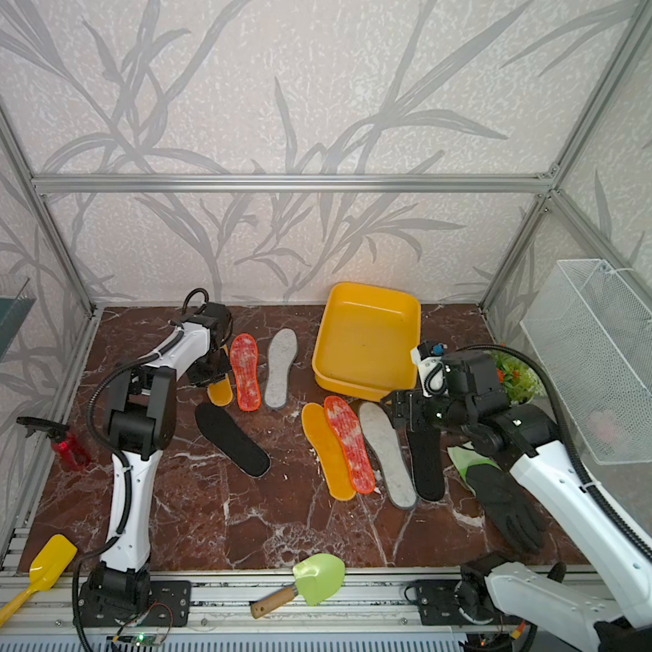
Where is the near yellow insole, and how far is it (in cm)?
(315, 422), 98.4 cm
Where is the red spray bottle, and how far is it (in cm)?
(72, 459), 90.4 cm
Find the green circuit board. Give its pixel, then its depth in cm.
(137, 639), 71.8 cm
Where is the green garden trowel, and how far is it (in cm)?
(316, 578), 77.6 cm
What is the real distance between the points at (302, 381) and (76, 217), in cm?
69.4
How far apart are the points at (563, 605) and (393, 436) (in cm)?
45.9
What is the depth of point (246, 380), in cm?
105.5
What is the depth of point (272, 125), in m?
0.89
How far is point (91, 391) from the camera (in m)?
1.04
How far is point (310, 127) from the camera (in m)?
0.89
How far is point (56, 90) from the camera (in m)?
0.83
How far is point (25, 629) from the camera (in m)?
0.75
